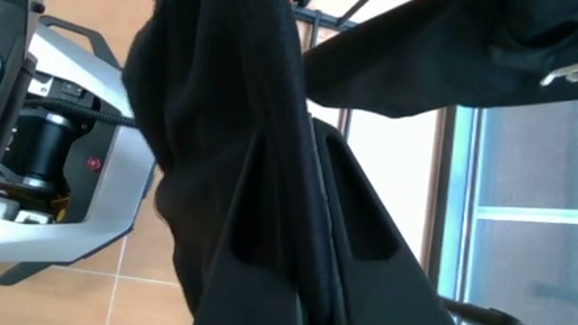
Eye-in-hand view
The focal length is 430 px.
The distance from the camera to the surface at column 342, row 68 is 793 millimetres.
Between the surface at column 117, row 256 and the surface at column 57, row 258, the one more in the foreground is the surface at column 57, row 258.
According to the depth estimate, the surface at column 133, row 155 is 950 millimetres from the camera.
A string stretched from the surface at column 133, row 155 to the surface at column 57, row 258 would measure 282 millimetres.
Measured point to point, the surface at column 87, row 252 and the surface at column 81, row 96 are 353 millimetres apart.
